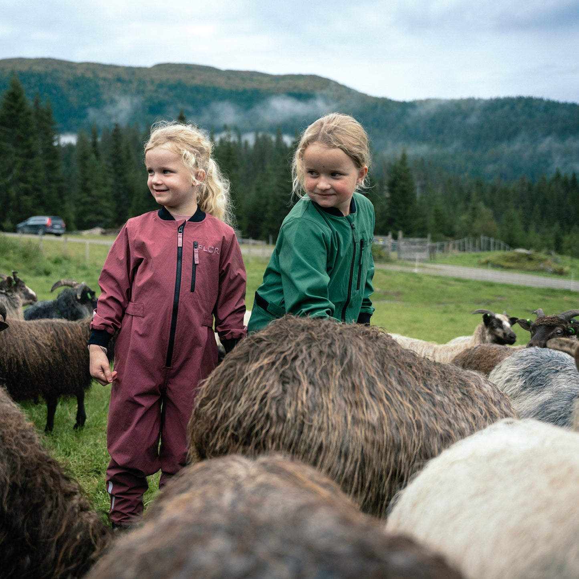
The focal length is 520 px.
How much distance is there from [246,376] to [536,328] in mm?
5620

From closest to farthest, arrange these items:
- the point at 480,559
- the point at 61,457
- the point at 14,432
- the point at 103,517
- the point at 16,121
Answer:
the point at 480,559 < the point at 14,432 < the point at 103,517 < the point at 61,457 < the point at 16,121

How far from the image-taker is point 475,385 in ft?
7.56

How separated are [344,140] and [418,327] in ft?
42.7

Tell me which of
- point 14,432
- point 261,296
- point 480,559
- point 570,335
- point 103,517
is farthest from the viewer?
point 570,335

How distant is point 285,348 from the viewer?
207 centimetres

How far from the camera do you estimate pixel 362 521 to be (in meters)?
1.14

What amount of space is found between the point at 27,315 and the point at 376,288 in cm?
1693

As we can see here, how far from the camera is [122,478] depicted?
3010mm

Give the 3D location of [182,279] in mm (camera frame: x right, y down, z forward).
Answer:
(-620, -58, 3025)

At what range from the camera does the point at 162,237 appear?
3.11m

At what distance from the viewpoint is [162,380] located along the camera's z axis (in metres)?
3.00

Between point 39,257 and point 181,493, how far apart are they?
22.8 meters

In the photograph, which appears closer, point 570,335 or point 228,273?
point 228,273

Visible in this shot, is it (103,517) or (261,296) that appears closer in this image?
(261,296)

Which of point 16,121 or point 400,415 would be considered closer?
point 400,415

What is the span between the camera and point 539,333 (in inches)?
251

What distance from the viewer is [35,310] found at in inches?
346

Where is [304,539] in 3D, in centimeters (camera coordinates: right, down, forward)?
(3, 46, 97)

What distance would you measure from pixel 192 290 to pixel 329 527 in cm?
219

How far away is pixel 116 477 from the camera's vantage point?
2996 mm

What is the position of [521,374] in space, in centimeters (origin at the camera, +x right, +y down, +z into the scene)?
(203, 74, 457)

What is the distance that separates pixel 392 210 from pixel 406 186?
9.74 feet
